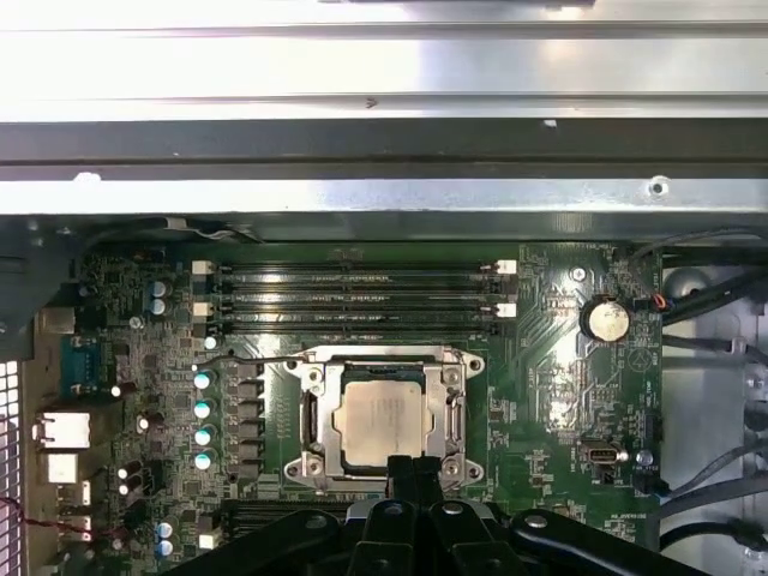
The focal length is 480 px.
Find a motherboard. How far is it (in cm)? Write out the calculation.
Position in the image: (249, 381)
Opposite edges: (51, 408), (659, 408)
Span in pixels = 659 - 51 = 608 px
Physical span ≈ 30.3 cm
Distance = focal length · physical span / span in pixels = 480 · 30.3 / 608 = 23.9 cm
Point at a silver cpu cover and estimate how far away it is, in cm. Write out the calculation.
Position in the image: (377, 402)
Opposite edges: (300, 418), (465, 418)
Span in pixels = 465 - 300 = 165 px
Physical span ≈ 8.3 cm
Distance = focal length · physical span / span in pixels = 480 · 8.3 / 165 = 24.1 cm
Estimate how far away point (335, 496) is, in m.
0.246
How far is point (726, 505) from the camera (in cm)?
25.5
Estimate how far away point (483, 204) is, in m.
0.096
